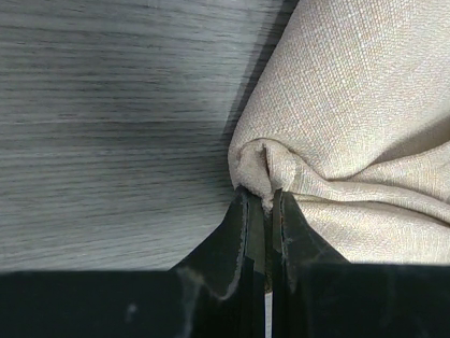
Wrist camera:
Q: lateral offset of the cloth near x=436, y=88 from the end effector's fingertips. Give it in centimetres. Right 6.6 centimetres
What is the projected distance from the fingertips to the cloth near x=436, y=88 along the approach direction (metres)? 0.039 metres
